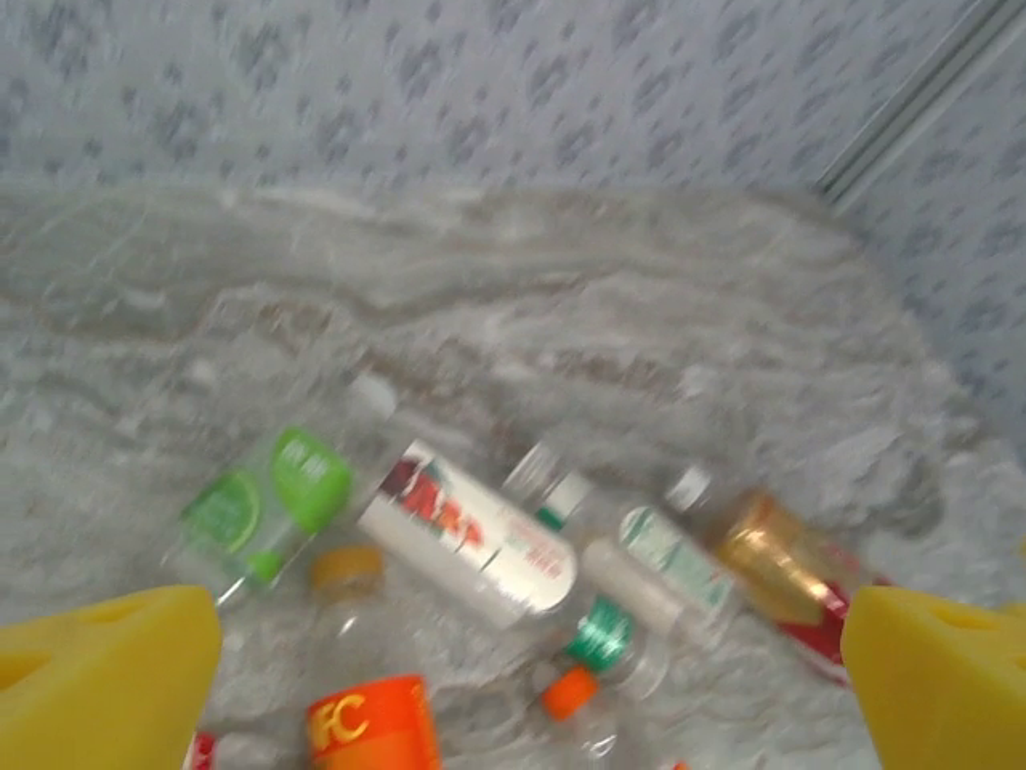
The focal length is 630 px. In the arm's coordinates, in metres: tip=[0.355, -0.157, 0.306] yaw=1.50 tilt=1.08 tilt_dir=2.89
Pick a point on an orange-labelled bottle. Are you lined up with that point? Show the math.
Orange-labelled bottle: at (374, 722)
Going straight down, the gripper lands at: (357, 750)
Offset right in the image ≈ 0.006 m
Offset up in the image ≈ 0.011 m
Image right, in the arm's axes = (cos(yaw), sin(yaw)) = (cos(1.50), sin(1.50)) = (0.071, 0.997)
Image up, in the arm's axes = (-sin(yaw), cos(yaw)) = (-0.997, 0.071)
Move = offset right · image right + offset up · image up = 0.006 · (0.071, 0.997) + 0.011 · (-0.997, 0.071) = (-0.011, 0.007) m
New position = tip + move = (0.355, -0.157) + (-0.011, 0.007) = (0.344, -0.150) m
Distance to move = √((-0.011)² + 0.007²) = 0.013 m
Lined up (within 0.02 m)? 0.013 < 0.02, so yes
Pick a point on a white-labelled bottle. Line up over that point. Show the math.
White-labelled bottle: at (465, 538)
Going straight down, the gripper lands at: (357, 750)
Offset right in the image ≈ 0.042 m
Offset up in the image ≈ 0.101 m
Image right, in the arm's axes = (cos(yaw), sin(yaw)) = (cos(1.50), sin(1.50)) = (0.071, 0.997)
Image up, in the arm's axes = (-sin(yaw), cos(yaw)) = (-0.997, 0.071)
Move = offset right · image right + offset up · image up = 0.042 · (0.071, 0.997) + 0.101 · (-0.997, 0.071) = (-0.098, 0.049) m
New position = tip + move = (0.355, -0.157) + (-0.098, 0.049) = (0.257, -0.108) m
Distance to move = √((-0.098)² + 0.049²) = 0.110 m
Already lined up (within 0.02 m)? 0.110 ≥ 0.02, so no
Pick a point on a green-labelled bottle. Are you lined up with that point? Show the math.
Green-labelled bottle: at (265, 506)
Going straight down, the gripper lands at: (357, 750)
Offset right in the image ≈ -0.063 m
Offset up in the image ≈ 0.108 m
Image right, in the arm's axes = (cos(yaw), sin(yaw)) = (cos(1.50), sin(1.50)) = (0.071, 0.997)
Image up, in the arm's axes = (-sin(yaw), cos(yaw)) = (-0.997, 0.071)
Move = offset right · image right + offset up · image up = -0.063 · (0.071, 0.997) + 0.108 · (-0.997, 0.071) = (-0.112, -0.055) m
New position = tip + move = (0.355, -0.157) + (-0.112, -0.055) = (0.243, -0.212) m
Distance to move = √((-0.112)² + (-0.055)²) = 0.125 m
Lined up (within 0.02 m)? 0.125 ≥ 0.02, so no
